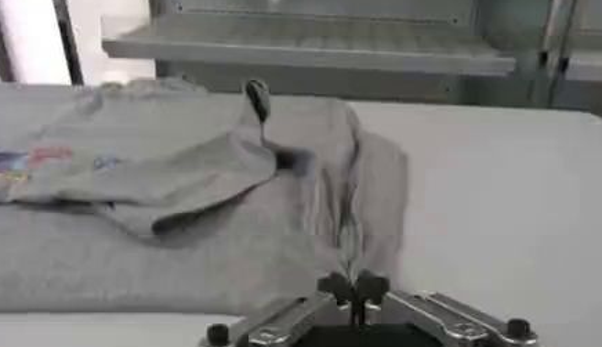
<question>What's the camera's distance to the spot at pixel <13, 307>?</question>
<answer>approx. 8.8 in</answer>
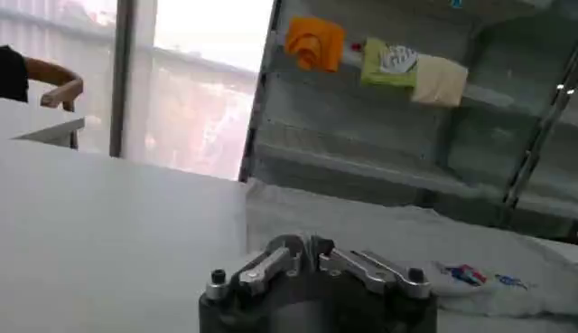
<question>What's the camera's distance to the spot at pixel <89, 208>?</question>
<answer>approx. 12.9 in</answer>
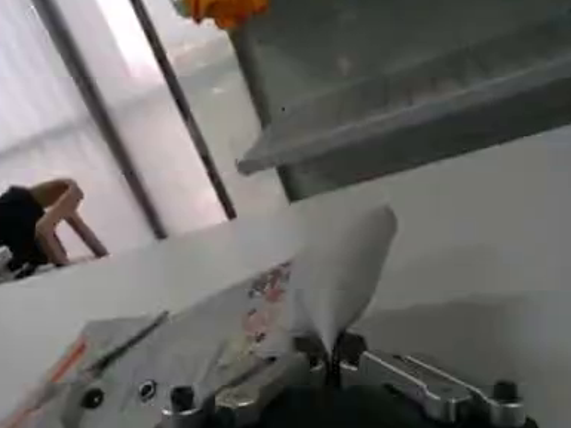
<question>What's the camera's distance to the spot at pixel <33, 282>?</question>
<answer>approx. 27.5 in</answer>
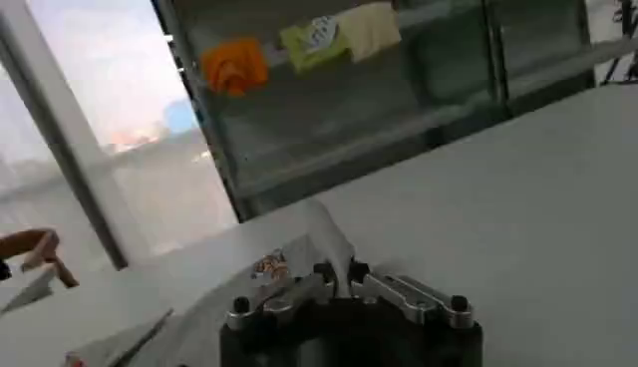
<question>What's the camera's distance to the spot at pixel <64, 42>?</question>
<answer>approx. 54.3 in</answer>
